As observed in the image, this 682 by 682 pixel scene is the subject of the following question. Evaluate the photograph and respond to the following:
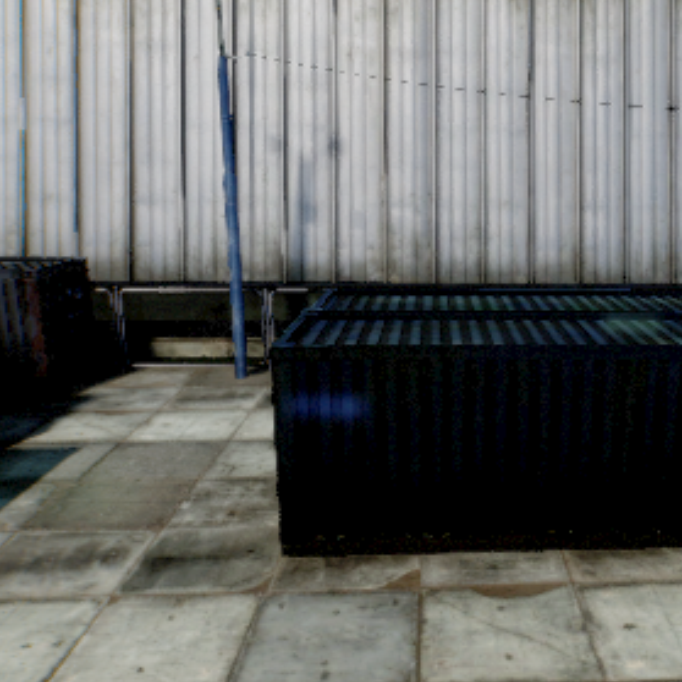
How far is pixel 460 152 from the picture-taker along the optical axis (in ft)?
75.9

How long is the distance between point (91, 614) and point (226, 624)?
1.69 m

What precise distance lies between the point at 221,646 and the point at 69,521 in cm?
461

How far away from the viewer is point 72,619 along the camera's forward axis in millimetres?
10123

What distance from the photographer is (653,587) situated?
31.4 feet

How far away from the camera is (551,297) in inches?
584

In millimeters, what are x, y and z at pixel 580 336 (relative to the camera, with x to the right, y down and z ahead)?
(3611, -77, 11233)

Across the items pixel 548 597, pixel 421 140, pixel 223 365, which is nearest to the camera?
pixel 548 597

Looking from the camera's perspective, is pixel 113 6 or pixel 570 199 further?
pixel 113 6

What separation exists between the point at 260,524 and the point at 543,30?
17.6 metres

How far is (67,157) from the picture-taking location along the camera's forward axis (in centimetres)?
2451

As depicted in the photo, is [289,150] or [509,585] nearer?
[509,585]

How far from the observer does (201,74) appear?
24.1 metres

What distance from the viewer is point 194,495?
13646 mm

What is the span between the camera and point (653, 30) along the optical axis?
73.7 feet

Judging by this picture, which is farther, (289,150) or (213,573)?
(289,150)

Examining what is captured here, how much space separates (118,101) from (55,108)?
1.76m

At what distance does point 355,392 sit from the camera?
10.7 meters

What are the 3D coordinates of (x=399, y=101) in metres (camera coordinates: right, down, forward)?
(1.90, -7.06, 23.37)

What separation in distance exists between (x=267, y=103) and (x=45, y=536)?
15137 millimetres

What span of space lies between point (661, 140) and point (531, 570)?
1680cm

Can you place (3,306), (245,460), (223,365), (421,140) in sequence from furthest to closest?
(421,140)
(223,365)
(3,306)
(245,460)

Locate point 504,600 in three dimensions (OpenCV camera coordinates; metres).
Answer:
(2.11, 3.29, 9.62)
